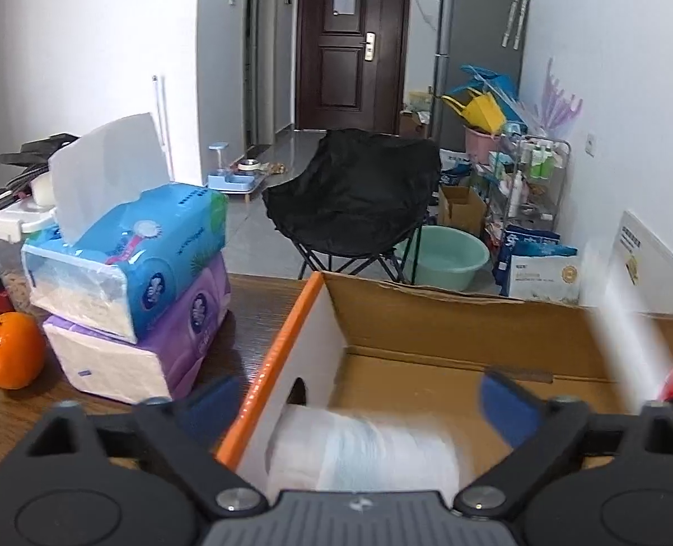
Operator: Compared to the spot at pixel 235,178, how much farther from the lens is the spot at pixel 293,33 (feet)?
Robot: That's about 4 ft.
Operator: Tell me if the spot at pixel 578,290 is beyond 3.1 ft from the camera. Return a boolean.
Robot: true
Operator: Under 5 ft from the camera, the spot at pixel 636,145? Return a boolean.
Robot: true
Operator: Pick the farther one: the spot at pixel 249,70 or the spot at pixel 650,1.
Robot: the spot at pixel 249,70
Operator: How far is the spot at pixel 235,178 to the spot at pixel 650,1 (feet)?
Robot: I get 8 ft.
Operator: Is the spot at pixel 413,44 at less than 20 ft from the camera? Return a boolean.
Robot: true
